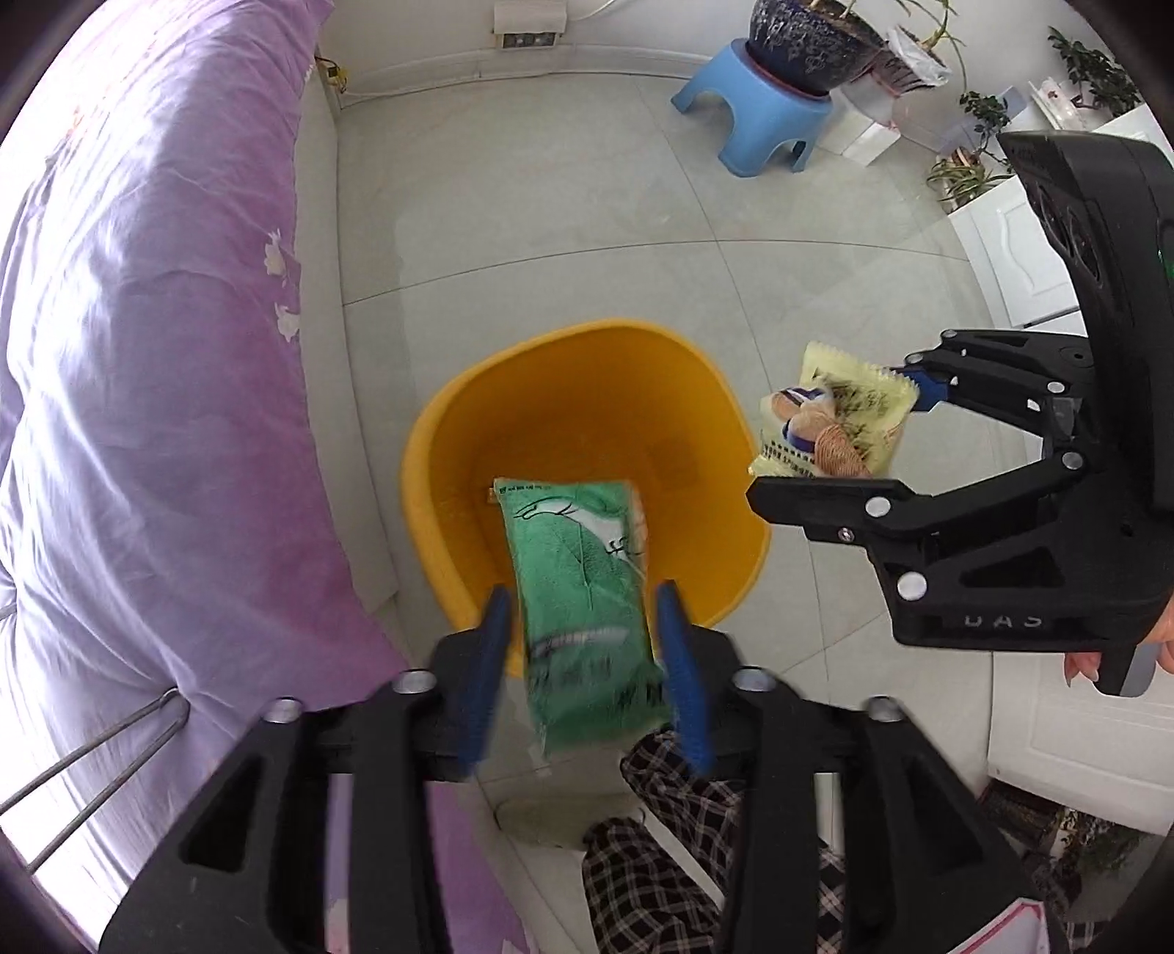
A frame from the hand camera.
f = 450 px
From the viewpoint of someone looking back toward the camera, is the green packet at column 577, row 538 left of the blue stool at column 764, row 124?
A) no
B) yes
A) no
If someone who confuses left with right were asked to point at the object on the right here, which would they point at, the blue stool at column 764, row 124 or the green packet at column 577, row 538?
A) the green packet
B) the blue stool
A) the green packet
For an observer way out past the blue stool at column 764, row 124 and the green packet at column 577, row 538, facing the camera, which would be the background object, the blue stool at column 764, row 124 or the green packet at column 577, row 538?
A) the blue stool
B) the green packet
B) the green packet
If you slide a card upward over the picture from the bottom, which of the blue stool at column 764, row 124 or the green packet at column 577, row 538 disappears sooner?
A) the green packet
B) the blue stool
A) the green packet
A robot reported the green packet at column 577, row 538 as the more distant object compared with the blue stool at column 764, row 124. Was that report accurate?
A) yes
B) no
B) no
